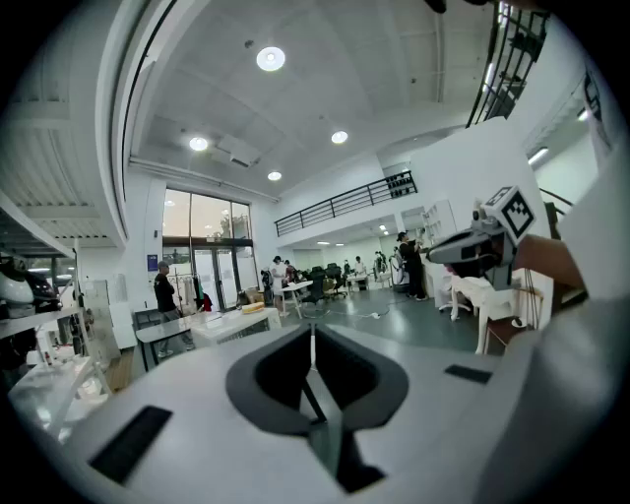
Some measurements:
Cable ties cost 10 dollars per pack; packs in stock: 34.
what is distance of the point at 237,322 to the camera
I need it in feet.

2.1 ft

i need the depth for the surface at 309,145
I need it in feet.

15.1 ft

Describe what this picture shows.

A fisheye view from a gripper in a large, bright workshop, with people, tables and chairs in the background and a railed balcony above.

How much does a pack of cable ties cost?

10 dollars

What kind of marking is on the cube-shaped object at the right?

A black and white square-coded marker

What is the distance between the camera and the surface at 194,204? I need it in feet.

13.5 ft

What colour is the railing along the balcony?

Black

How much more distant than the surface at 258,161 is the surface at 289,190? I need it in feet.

5.5 ft

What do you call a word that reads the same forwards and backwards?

A palindrome

